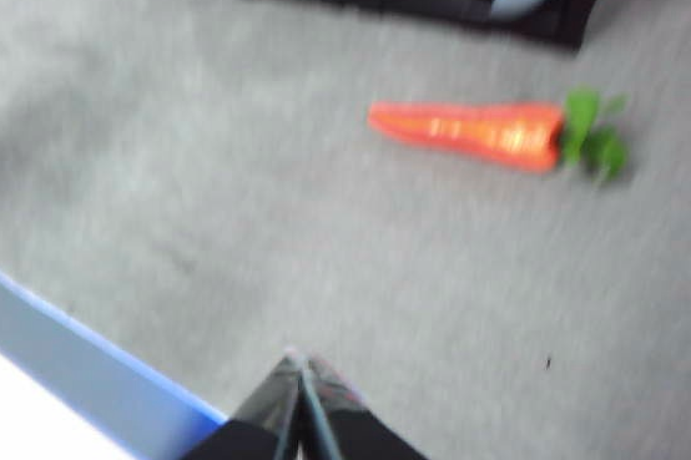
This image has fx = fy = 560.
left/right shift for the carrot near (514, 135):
14.0 centimeters to the right
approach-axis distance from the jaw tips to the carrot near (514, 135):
25.8 centimeters
